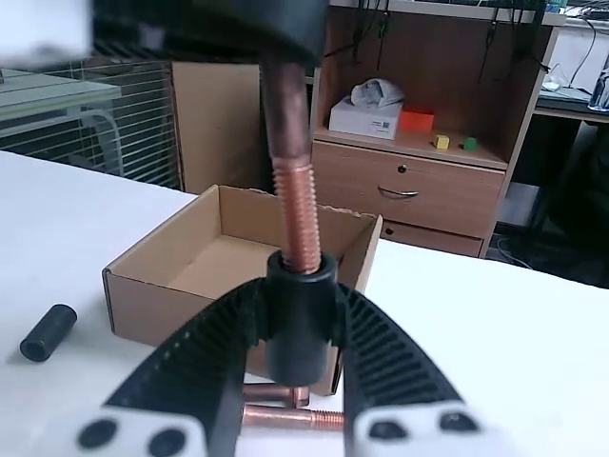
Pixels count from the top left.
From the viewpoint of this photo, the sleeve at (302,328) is 12.0 centimeters away.
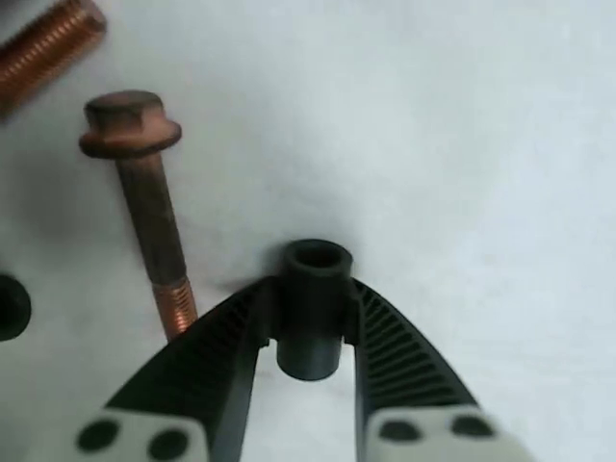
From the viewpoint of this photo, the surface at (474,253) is 11.2 centimeters away.
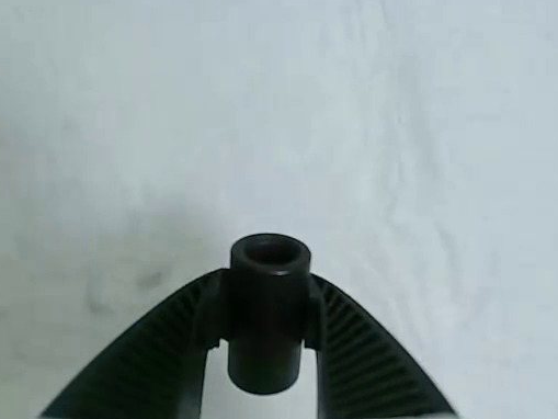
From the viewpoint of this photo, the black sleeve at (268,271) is 11.5 centimeters away.
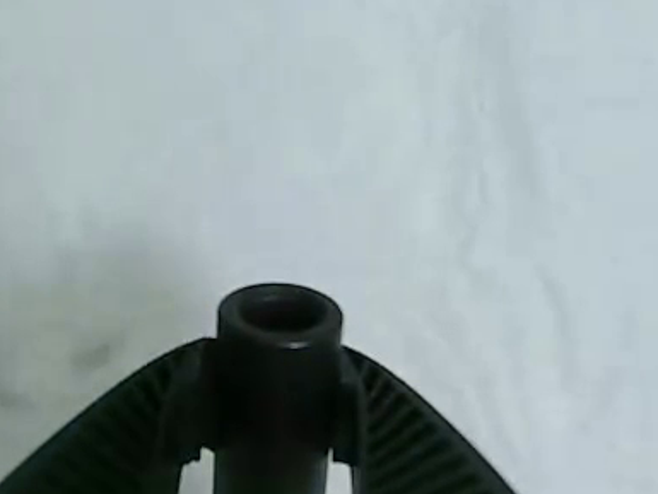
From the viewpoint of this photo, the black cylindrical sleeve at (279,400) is 11.8 centimeters away.
